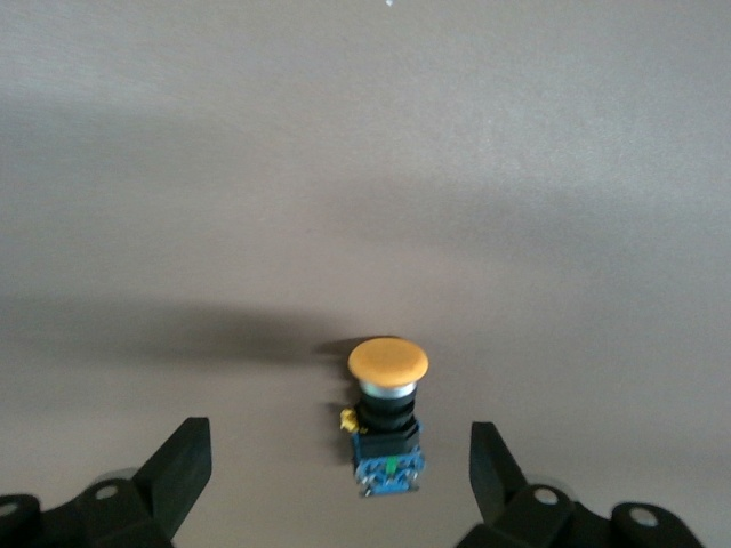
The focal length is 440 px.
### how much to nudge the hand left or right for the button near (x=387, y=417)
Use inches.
Around 0.8 in to the right.

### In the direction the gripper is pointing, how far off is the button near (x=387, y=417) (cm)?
5.3 cm.

